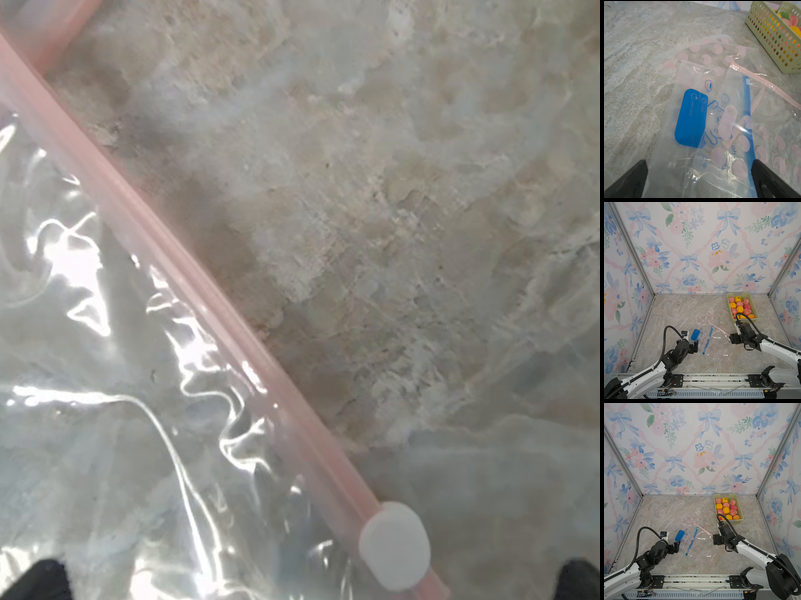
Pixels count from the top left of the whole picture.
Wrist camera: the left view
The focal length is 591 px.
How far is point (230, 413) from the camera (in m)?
0.15
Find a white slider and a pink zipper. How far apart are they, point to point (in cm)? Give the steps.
White slider: pixel (395, 544), depth ≈ 14.0 cm
Pink zipper: pixel (150, 250), depth ≈ 14.4 cm
Gap across the image ≈ 8.8 cm
Depth gap = 14.4 - 14.0 = 0.4 cm
Straight-line distance = √(gap across the image² + depth gap²) = √(8.8² + 0.4²) = 8.8 cm
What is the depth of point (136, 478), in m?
0.15
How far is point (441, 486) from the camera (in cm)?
14.5
